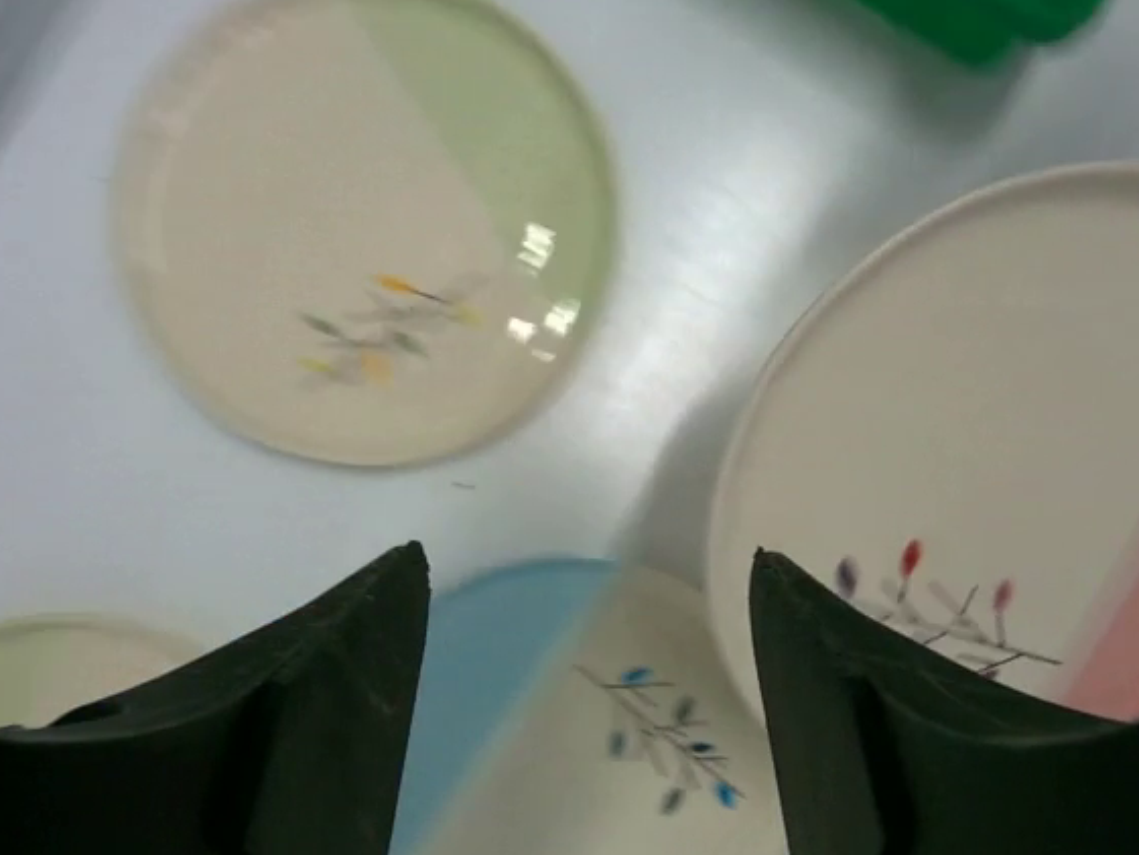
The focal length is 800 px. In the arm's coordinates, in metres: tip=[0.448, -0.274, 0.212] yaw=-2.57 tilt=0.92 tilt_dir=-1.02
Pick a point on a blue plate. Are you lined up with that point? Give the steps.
Blue plate: pixel (496, 630)
Spot straight below the gripper: (602, 535)
Offset right in the image ≈ -0.046 m
Offset up in the image ≈ -0.040 m
Image right, in the arm's axes = (cos(yaw), sin(yaw)) = (cos(-2.57), sin(-2.57)) = (-0.841, -0.541)
Image up, in the arm's axes = (-sin(yaw), cos(yaw)) = (0.541, -0.841)
Move = offset right × image right + offset up × image up = -0.046 × (-0.841, -0.541) + (-0.040) × (0.541, -0.841) = (0.017, 0.059) m
New position = tip + move = (0.448, -0.274) + (0.017, 0.059) = (0.465, -0.215) m
Distance to move = √(0.017² + 0.059²) = 0.061 m
Lined up (within 0.02 m)? 0.061 ≥ 0.02, so no
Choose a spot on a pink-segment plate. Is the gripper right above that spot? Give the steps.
Pink-segment plate: pixel (1001, 439)
Spot straight below the gripper: (602, 535)
Offset right in the image ≈ 0.121 m
Offset up in the image ≈ 0.031 m
Image right, in the arm's axes = (cos(yaw), sin(yaw)) = (cos(-2.57), sin(-2.57)) = (-0.841, -0.541)
Image up, in the arm's axes = (-sin(yaw), cos(yaw)) = (0.541, -0.841)
Move = offset right × image right + offset up × image up = 0.121 × (-0.841, -0.541) + 0.031 × (0.541, -0.841) = (-0.085, -0.092) m
New position = tip + move = (0.448, -0.274) + (-0.085, -0.092) = (0.363, -0.366) m
Distance to move = √((-0.085)² + (-0.092)²) = 0.125 m
Lined up (within 0.02 m)? 0.125 ≥ 0.02, so no
